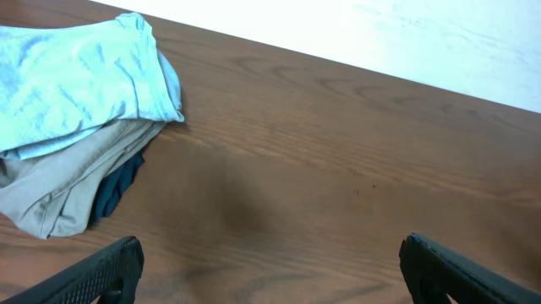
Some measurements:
Input: Give me the in-plane correction for aiming the gripper at the cloth at 87,75.
Output: Left 0.219 m, up 0.013 m
Input: Depth estimate for the cloth at 87,75, please.
Output: 0.321 m
Input: Say whether the arm needs to shift left or right to align with the tan garment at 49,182.
Output: Left
Input: How far should the end effector advance along its axis to be level with the tan garment?
Output: 0.185 m
